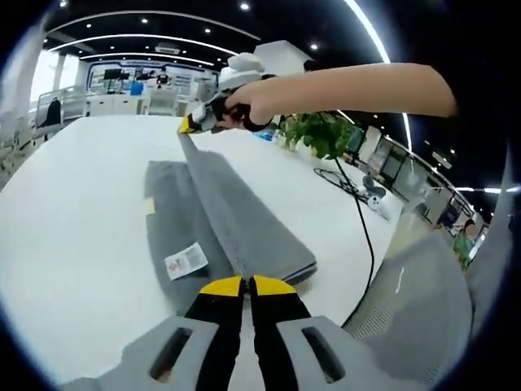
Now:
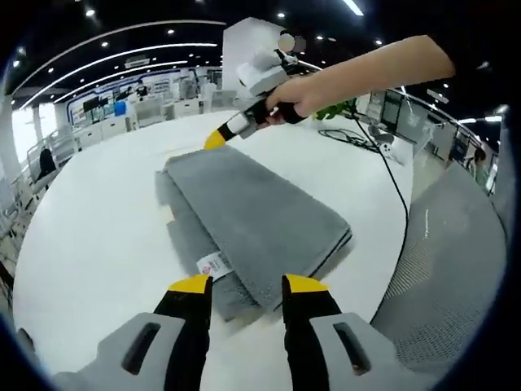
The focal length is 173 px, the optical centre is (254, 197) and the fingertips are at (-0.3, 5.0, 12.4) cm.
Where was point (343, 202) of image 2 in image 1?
[315, 240]
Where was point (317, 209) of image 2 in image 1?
[285, 236]
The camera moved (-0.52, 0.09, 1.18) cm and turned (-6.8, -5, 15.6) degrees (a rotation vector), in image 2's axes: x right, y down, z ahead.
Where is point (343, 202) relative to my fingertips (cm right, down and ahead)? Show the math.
Same point in image 1: (315, 240)
Lens distortion: small
Corrected for the turn = (315, 240) rotated by (6.8, 5, -15.6) degrees = (338, 200)
Shift in x = 338 - 343 = -5 px, too small to triangulate
Depth ≈ 28.3 cm
Right of the camera ≈ 15.9 cm
Down from the camera ≈ 0.9 cm
Offset = (right, down, depth) - fingertips = (15.9, 0.9, 28.3) - (-0.3, 5.0, 12.4) = (16.2, -4.1, 15.9) cm
If I closed now, would that point be between the fingertips? no
